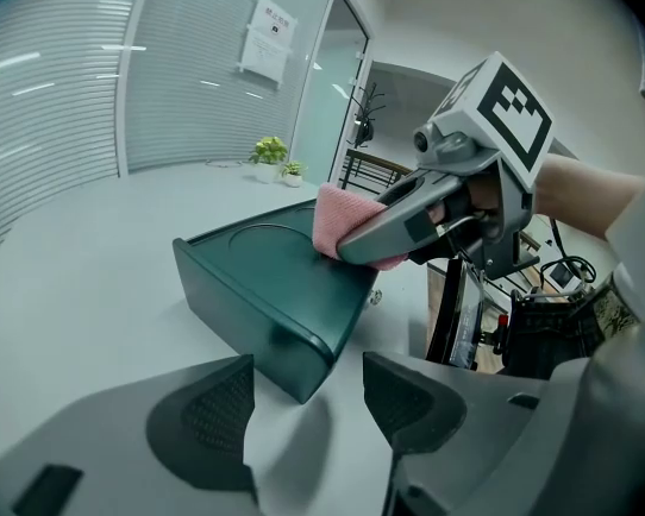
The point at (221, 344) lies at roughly 0.124 m from the camera.
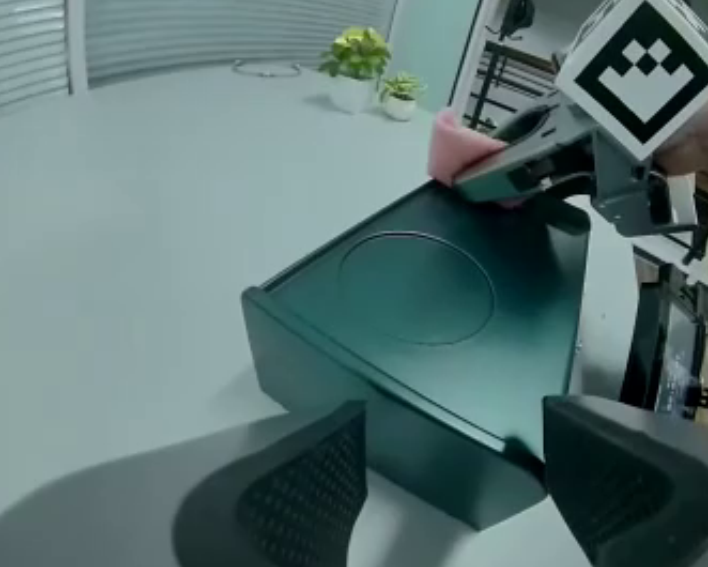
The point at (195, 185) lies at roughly 0.320 m from the camera.
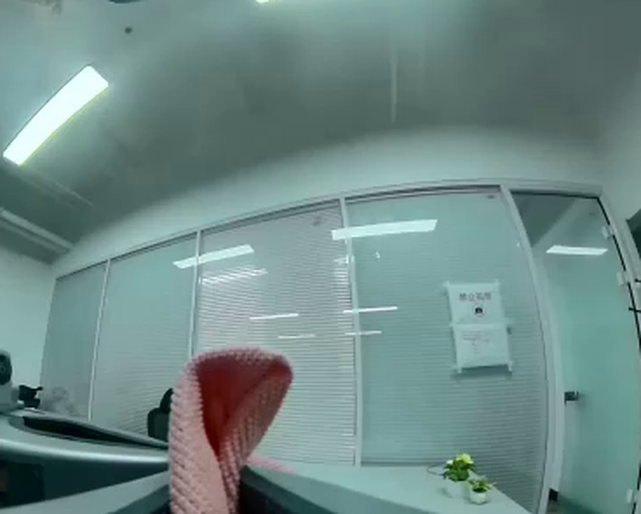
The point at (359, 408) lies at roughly 1.232 m from the camera.
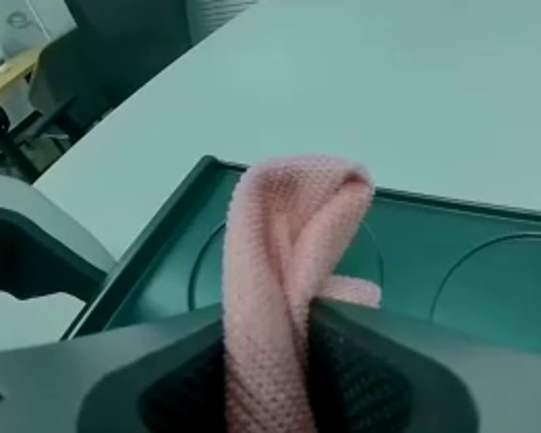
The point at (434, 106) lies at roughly 0.249 m from the camera.
